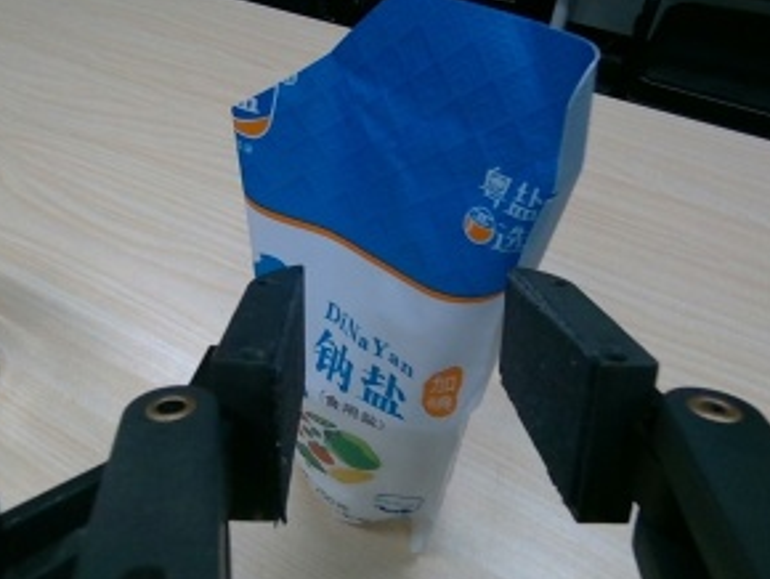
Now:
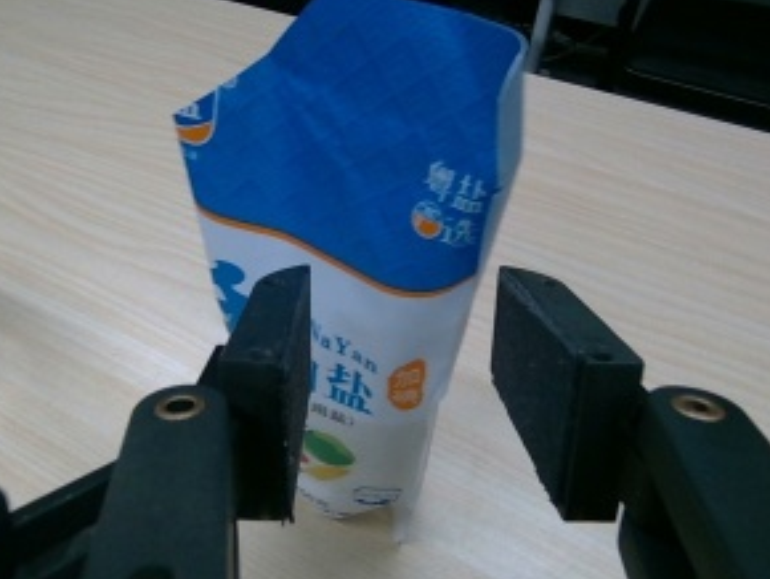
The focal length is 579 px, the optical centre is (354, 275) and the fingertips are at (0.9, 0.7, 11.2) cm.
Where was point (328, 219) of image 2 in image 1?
[376, 220]
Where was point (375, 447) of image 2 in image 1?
[403, 453]
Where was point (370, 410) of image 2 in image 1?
[402, 415]
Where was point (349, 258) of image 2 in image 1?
[394, 261]
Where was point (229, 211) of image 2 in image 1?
[278, 206]
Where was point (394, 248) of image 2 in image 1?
[442, 252]
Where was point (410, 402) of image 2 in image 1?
[443, 409]
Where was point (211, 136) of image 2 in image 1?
[267, 131]
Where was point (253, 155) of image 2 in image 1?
[307, 152]
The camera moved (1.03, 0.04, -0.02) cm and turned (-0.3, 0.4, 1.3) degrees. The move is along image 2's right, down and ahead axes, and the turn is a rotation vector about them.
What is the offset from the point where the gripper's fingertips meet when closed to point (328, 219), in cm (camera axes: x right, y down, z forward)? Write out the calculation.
Same point in image 1: (376, 220)
Lens distortion: small
Without the rotation = (376, 220) rotated by (0.3, -0.4, -1.3) degrees = (371, 217)
Shift in x = 371 − 328 = 43 px
Pixels from centre = 371 − 354 = 17 px
Depth = (focal length × move right − pixels from centre × move ahead) / shift = (579 × 1.03 − 17 × (-0.02)) / 43 = (596.37 − (-0.34)) / 43 = 596.71 / 43 = 13.9 cm
Right of the camera = (x − centre x) × depth / focal length = (328 − 354) × 13.9 / 579 = -0.6 cm
Down from the camera = (y − centre y) × depth / focal length = (219 − 275) × 13.9 / 579 = -1.3 cm
Offset = (right, down, depth) − fingertips = (-0.6, -1.3, 13.9) − (0.9, 0.7, 11.2) = (-1.5, -2.0, 2.7) cm
Would closing now pinch that exact spot? no
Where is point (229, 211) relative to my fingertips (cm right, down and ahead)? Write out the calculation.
Same point in image 1: (278, 206)
Lens distortion: small
Without the rotation = (278, 206) rotated by (0.3, -0.4, -1.3) degrees = (272, 205)
Shift in x = 272 − 229 = 43 px
Pixels from centre = 272 − 354 = -82 px
Depth = (focal length × move right − pixels from centre × move ahead) / shift = (579 × 1.03 − (-82) × (-0.02)) / 43 = (596.37 − 1.64) / 43 = 594.73 / 43 = 13.8 cm
Right of the camera = (x − centre x) × depth / focal length = (229 − 354) × 13.8 / 579 = -3.0 cm
Down from the camera = (y − centre y) × depth / focal length = (211 − 275) × 13.8 / 579 = -1.5 cm
Offset = (right, down, depth) − fingertips = (-3.0, -1.5, 13.8) − (0.9, 0.7, 11.2) = (-3.9, -2.2, 2.6) cm
Would closing now pinch that exact spot? no
